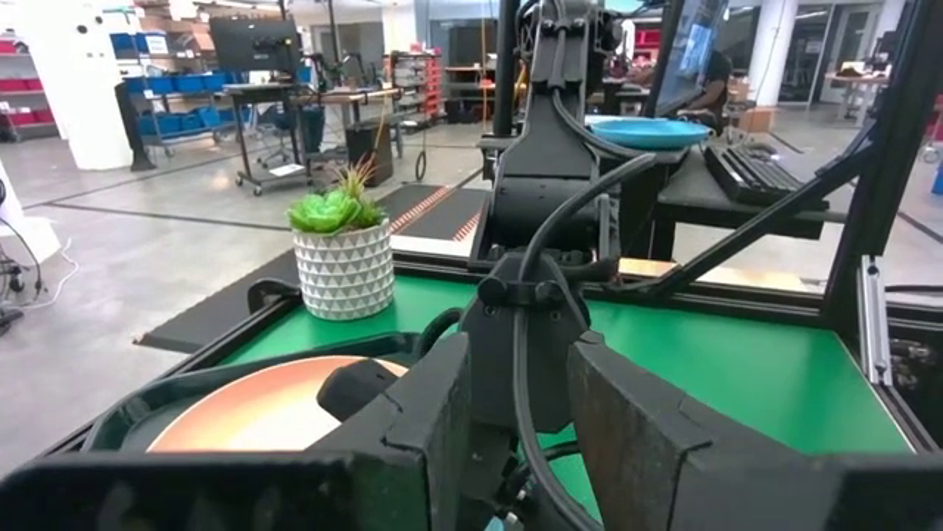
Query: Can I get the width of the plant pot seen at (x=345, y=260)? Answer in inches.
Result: 5.0 in
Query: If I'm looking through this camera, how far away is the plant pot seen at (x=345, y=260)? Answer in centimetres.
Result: 64.5 cm
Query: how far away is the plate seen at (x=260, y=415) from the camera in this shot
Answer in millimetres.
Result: 483 mm
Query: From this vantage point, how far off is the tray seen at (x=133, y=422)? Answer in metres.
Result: 0.486 m
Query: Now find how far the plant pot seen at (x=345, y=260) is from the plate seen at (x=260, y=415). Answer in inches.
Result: 9.1 in
